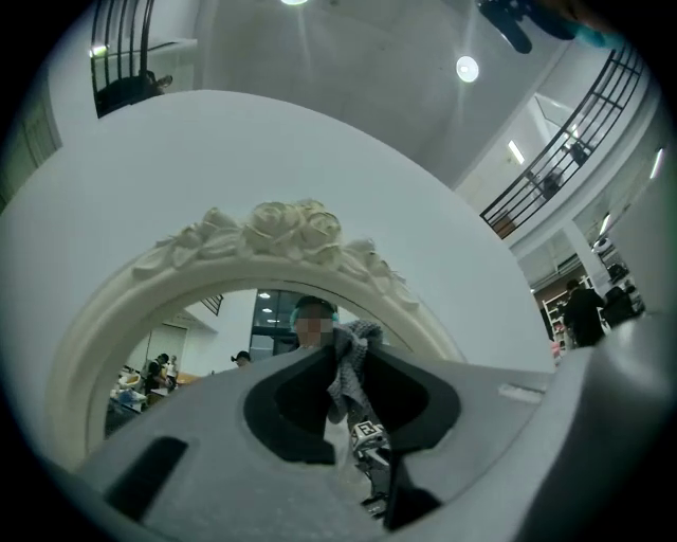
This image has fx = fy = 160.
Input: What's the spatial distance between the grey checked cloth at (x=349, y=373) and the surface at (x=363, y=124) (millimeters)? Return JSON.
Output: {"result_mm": 4440}
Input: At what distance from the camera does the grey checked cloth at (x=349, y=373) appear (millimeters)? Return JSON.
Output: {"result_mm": 96}
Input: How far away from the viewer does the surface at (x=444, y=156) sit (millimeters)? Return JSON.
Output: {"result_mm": 3070}
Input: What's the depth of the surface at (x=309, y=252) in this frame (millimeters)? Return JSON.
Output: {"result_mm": 158}
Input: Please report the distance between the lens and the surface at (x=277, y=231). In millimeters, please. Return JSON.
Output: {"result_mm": 147}
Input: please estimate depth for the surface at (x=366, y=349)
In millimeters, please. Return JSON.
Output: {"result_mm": 95}
